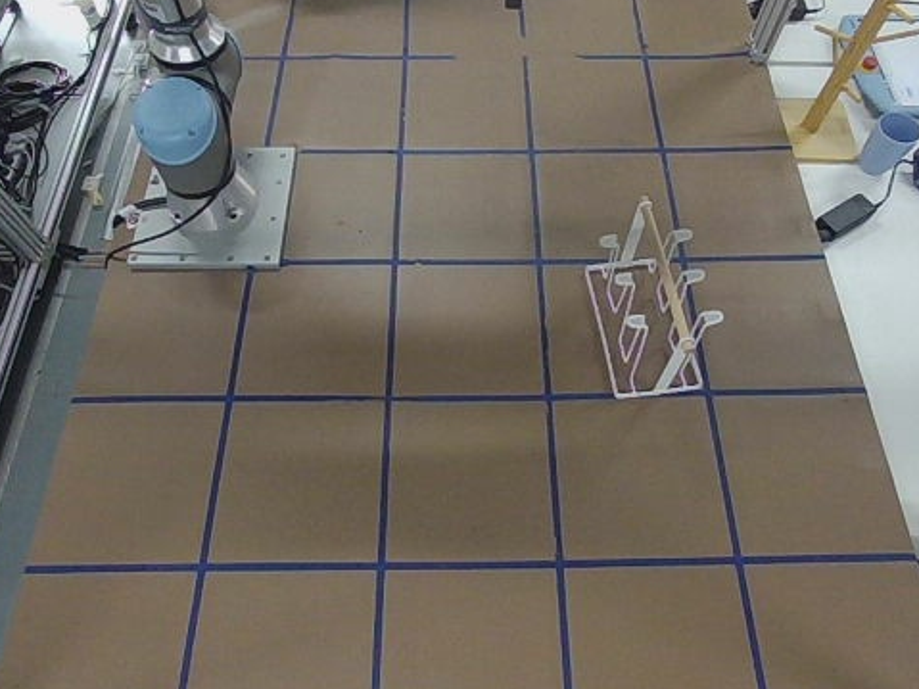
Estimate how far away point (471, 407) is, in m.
1.053
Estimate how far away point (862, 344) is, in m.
1.181
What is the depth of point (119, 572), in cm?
94.1
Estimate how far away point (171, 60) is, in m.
1.064
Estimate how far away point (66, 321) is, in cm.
203.9
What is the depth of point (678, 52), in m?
1.419
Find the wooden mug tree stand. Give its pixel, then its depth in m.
(814, 129), 1.397 m
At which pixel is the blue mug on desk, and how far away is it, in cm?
(893, 137), 129.7 cm
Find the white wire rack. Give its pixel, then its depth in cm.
(651, 329), 111.0 cm
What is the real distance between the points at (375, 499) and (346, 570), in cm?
9.8
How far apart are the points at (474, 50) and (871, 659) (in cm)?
119.4
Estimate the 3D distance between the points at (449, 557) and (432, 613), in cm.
7.2
